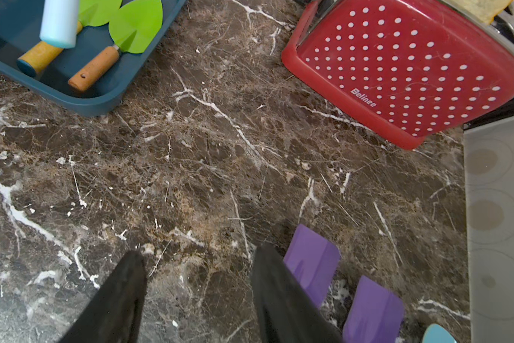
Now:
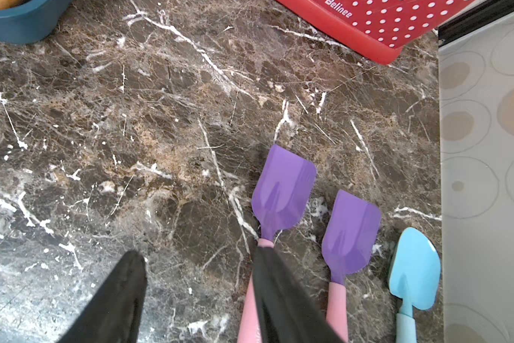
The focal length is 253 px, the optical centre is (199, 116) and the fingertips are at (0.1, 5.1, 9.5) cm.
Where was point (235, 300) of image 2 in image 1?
out of view
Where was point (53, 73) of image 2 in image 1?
[113, 141]
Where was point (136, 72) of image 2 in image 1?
[180, 144]
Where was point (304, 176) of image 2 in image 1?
[327, 257]
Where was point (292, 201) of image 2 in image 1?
[315, 282]
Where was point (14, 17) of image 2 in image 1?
[97, 104]
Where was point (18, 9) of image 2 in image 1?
[101, 99]
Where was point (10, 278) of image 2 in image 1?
[61, 327]
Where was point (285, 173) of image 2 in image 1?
[309, 253]
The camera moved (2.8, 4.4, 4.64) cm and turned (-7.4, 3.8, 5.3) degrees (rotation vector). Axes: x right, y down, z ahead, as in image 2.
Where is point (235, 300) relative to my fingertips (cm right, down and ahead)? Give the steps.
In image 1: out of view, so can't triangulate
Depth ≈ 27.1 cm
Right of the camera ≈ 3.8 cm
Down from the camera ≈ 18.4 cm
From the fingertips = (right, down, depth) - fingertips = (3.8, 18.4, 27.1) - (0.1, 5.1, 9.5) = (3.7, 13.3, 17.6) cm
Would closing now pinch that exact spot? no
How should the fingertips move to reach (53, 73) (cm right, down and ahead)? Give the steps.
In image 1: (113, 141)
Lens distortion: small, but non-square pixels can throw off triangulation
Depth ≈ 28.3 cm
Right of the camera ≈ -16.4 cm
Down from the camera ≈ -4.5 cm
From the fingertips = (right, down, depth) - fingertips = (-16.4, -4.5, 28.3) - (0.1, 5.1, 9.5) = (-16.5, -9.6, 18.8) cm
Would closing now pinch that exact spot? no
